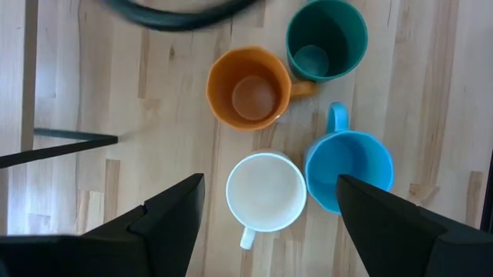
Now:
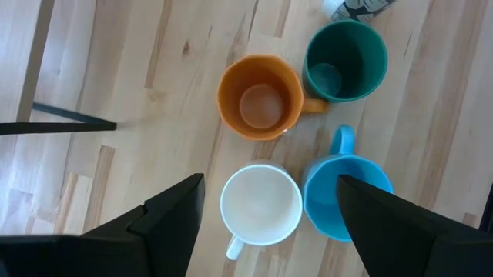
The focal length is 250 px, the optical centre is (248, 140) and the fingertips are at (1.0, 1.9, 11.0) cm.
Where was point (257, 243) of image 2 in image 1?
[268, 230]
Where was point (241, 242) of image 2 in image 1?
[252, 231]
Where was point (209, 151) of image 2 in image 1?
[211, 149]
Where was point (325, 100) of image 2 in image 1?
[313, 81]
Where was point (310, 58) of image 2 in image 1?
[292, 43]
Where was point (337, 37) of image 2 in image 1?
[315, 17]
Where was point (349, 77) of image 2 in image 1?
[334, 54]
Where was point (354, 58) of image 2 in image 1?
[336, 35]
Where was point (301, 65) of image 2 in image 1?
[285, 51]
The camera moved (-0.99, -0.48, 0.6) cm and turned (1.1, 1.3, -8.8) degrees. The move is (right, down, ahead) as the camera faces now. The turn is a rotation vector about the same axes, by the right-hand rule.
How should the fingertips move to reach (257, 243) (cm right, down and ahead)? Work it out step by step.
In image 1: (268, 230)
Lens distortion: small
Corrected for the turn = (268, 230) rotated by (-1.1, -1.3, 8.8) degrees = (248, 237)
Shift in x = 248 - 257 = -9 px, too small to triangulate
Depth by eye ≈ 25.8 cm
Right of the camera = (x - centre x) × depth / focal length = (257 - 248) × 25.8 / 250 = 0.9 cm
Down from the camera = (y - centre y) × depth / focal length = (243 - 140) × 25.8 / 250 = 10.6 cm
From the fingertips = (right, down, depth) - fingertips = (0.9, 10.6, 25.8) - (1.0, 1.9, 11.0) = (-0.1, 8.7, 14.8) cm
Between the fingers? no
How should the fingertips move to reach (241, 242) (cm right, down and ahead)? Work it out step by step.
In image 1: (252, 231)
Lens distortion: small
Corrected for the turn = (252, 231) rotated by (-1.1, -1.3, 8.8) degrees = (232, 236)
Shift in x = 232 - 241 = -9 px, too small to triangulate
Depth by eye ≈ 26.9 cm
Right of the camera = (x - centre x) × depth / focal length = (241 - 248) × 26.9 / 250 = -0.8 cm
Down from the camera = (y - centre y) × depth / focal length = (242 - 140) × 26.9 / 250 = 11.0 cm
From the fingertips = (right, down, depth) - fingertips = (-0.8, 11.0, 26.9) - (1.0, 1.9, 11.0) = (-1.8, 9.1, 15.9) cm
Between the fingers? no
